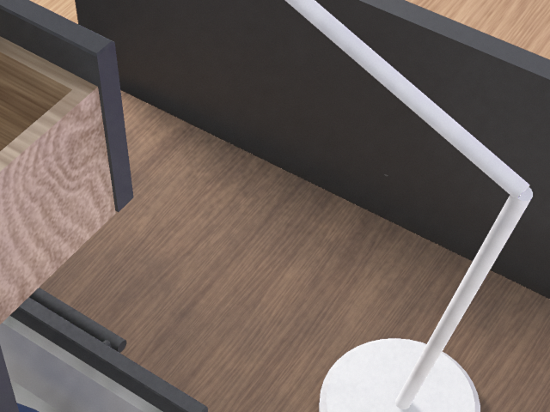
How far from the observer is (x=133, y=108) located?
1.20 meters

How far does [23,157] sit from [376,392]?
1.656ft

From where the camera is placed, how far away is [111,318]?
1.03 meters

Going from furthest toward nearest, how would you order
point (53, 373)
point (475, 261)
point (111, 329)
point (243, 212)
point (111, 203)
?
1. point (243, 212)
2. point (111, 329)
3. point (53, 373)
4. point (475, 261)
5. point (111, 203)

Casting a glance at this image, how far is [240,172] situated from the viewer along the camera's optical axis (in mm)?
1144

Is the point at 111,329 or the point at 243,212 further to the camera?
the point at 243,212

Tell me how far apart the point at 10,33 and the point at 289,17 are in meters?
0.48

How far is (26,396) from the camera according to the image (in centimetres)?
96.4

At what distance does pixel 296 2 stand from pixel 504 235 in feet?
0.62

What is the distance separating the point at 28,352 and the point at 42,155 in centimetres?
40.6

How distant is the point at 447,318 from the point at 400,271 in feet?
0.76

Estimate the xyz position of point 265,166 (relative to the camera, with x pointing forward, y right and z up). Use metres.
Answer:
(1.149, -0.009, 0.036)

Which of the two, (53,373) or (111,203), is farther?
(53,373)

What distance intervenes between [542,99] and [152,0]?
37.9 centimetres

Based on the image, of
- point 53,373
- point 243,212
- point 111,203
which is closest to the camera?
point 111,203

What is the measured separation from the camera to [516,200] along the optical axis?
718 mm

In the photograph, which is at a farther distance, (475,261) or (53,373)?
(53,373)

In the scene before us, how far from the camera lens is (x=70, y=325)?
883mm

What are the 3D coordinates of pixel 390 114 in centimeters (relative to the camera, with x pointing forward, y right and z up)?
(102.9, 9.6, 7.6)

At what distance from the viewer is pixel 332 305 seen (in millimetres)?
1044

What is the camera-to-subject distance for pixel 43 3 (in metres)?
2.51

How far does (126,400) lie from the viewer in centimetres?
86.5

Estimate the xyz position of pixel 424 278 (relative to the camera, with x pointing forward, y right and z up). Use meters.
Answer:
(1.063, 0.129, -0.063)
